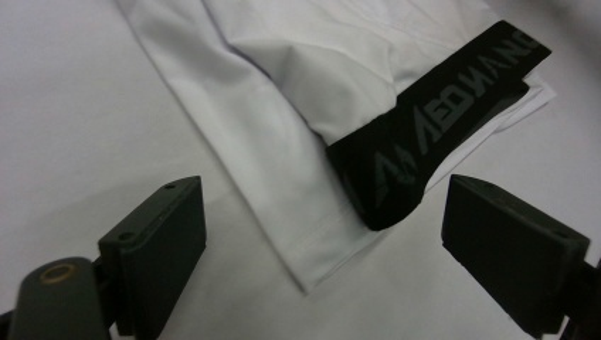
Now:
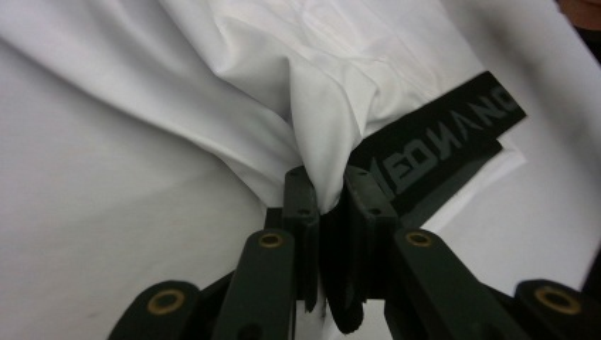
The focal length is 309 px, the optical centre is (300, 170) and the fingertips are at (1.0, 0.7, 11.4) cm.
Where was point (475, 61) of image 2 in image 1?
[490, 12]
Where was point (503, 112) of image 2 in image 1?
[528, 50]
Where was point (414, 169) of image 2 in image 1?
[453, 110]
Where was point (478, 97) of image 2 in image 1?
[501, 40]
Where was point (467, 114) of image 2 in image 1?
[493, 56]
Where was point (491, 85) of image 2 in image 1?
[510, 30]
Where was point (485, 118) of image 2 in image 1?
[511, 57]
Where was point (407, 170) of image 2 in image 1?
[447, 112]
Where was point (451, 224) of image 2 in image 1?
[488, 150]
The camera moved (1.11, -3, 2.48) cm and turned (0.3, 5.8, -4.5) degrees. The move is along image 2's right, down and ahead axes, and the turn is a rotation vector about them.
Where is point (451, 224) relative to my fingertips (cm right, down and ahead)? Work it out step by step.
Match in image 1: (488, 150)
Lens distortion: small
Without the rotation = (488, 150) rotated by (-0.3, -5.8, 4.5) degrees = (448, 165)
Parallax in y = 165 - 224 = -59 px
Pixels from centre = 165 - 170 = -5 px
Depth = (focal length * move down - pixels from centre * move ahead) / parallax = (309 * (-3) - (-5) * 2.48) / (-59) = (-927 - (-12.4)) / (-59) = -914.6 / (-59) = 15.5 cm
Right of the camera = (x - centre x) * depth / focal length = (451 - 300) * 15.5 / 309 = 7.6 cm
Down from the camera = (y - centre y) * depth / focal length = (224 - 170) * 15.5 / 309 = 2.7 cm
Offset = (right, down, depth) - fingertips = (7.6, 2.7, 15.5) - (1.0, 0.7, 11.4) = (6.6, 2.0, 4.1) cm
Between the fingers? no
